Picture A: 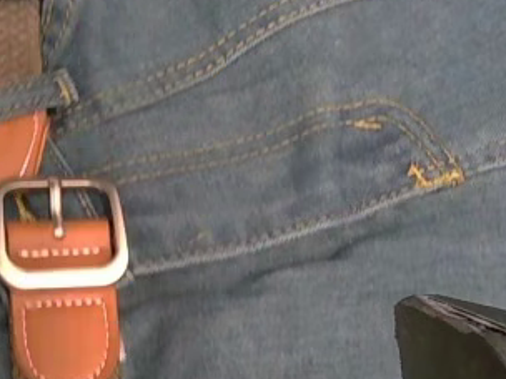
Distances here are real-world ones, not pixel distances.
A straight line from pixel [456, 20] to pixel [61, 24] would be 0.154 metres long.
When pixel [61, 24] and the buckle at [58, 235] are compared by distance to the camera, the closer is the buckle at [58, 235].
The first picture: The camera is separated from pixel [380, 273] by 0.236 metres.
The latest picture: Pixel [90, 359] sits 0.182 metres from the camera.
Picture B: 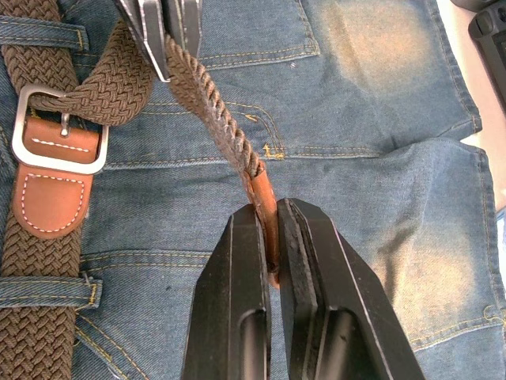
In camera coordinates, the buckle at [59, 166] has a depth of 0.159 metres.
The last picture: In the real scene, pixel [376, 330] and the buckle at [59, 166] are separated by 0.163 metres, point to point.
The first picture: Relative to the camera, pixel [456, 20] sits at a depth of 0.279 metres.
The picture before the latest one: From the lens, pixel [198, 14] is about 0.258 metres away.
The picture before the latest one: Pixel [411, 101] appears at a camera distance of 0.260 metres.
